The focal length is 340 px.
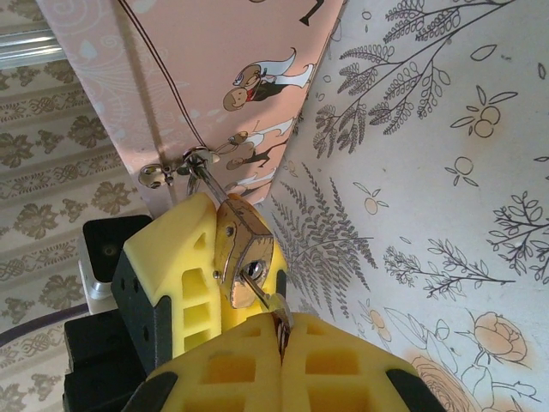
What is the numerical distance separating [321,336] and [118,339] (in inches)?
4.46

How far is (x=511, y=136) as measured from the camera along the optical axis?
8.2 centimetres

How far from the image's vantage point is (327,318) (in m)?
0.241

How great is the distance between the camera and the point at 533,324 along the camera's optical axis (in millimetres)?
94

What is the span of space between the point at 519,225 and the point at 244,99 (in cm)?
10.3

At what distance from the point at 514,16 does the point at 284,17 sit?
6.5 cm

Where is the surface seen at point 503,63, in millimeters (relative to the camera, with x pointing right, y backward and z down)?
(54, -78, -34)

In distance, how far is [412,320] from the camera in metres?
0.147

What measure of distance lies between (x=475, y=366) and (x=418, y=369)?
0.040 metres

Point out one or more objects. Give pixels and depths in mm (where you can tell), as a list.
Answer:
- thin key [267, 296]
- pink tin [215, 60]: 111 mm
- brass padlock [242, 245]: 106 mm

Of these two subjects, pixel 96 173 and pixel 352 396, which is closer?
pixel 352 396

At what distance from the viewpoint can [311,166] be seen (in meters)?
0.184

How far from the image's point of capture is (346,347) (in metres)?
0.072

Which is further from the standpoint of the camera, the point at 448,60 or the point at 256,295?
the point at 256,295

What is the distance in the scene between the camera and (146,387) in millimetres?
59

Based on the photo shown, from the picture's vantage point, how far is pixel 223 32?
10.3cm

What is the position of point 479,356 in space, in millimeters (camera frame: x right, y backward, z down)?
(72, -117, 53)

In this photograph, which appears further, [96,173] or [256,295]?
[96,173]
